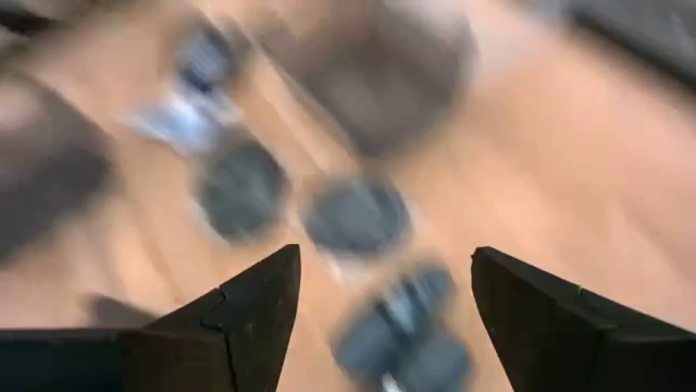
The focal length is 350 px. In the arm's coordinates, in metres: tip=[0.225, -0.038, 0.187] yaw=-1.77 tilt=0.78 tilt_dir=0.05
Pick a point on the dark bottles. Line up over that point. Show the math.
Dark bottles: at (405, 325)
Spot straight below the gripper: (417, 311)
Offset right in the image ≈ -0.011 m
Offset up in the image ≈ -0.010 m
Image right, in the arm's axes = (cos(yaw), sin(yaw)) = (cos(-1.77), sin(-1.77)) = (-0.198, -0.980)
Image up, in the arm's axes = (-sin(yaw), cos(yaw)) = (0.980, -0.198)
Move = offset right × image right + offset up × image up = -0.011 × (-0.198, -0.980) + (-0.010) × (0.980, -0.198) = (-0.008, 0.013) m
Target = tip + move = (0.225, -0.038) + (-0.008, 0.013) = (0.217, -0.025) m
Distance to move = √((-0.008)² + 0.013²) = 0.015 m
Lined up before the move (within 0.02 m)? 0.015 < 0.02, so yes
